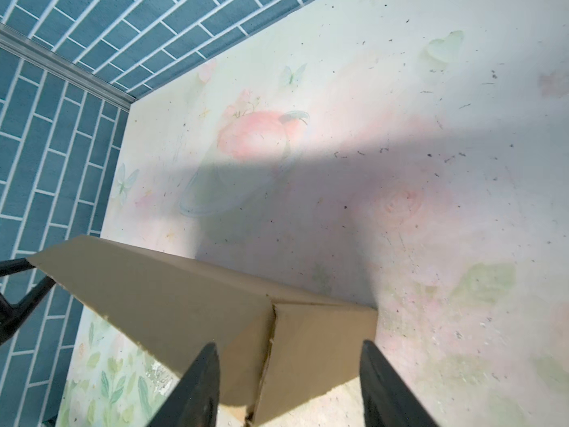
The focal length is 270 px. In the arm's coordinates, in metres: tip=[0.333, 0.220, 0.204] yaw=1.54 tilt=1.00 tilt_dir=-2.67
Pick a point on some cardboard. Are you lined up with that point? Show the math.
Cardboard: pixel (287, 335)
Spot straight below the gripper: (414, 327)
Error right in the image: about -0.028 m
Error up in the image: about 0.003 m
Image right, in the arm's axes = (cos(yaw), sin(yaw)) = (cos(1.54), sin(1.54)) = (0.031, 1.000)
Image up, in the arm's axes = (-sin(yaw), cos(yaw)) = (-1.000, 0.031)
Move = error right * image right + error up * image up = -0.028 * (0.031, 1.000) + 0.003 * (-1.000, 0.031) = (-0.004, -0.028) m
Target = tip + move = (0.333, 0.220) + (-0.004, -0.028) = (0.329, 0.192) m
Length of the move = sqrt((-0.004)^2 + (-0.028)^2) = 0.028 m
Lined up (within 0.02 m)? 0.028 >= 0.02, so no
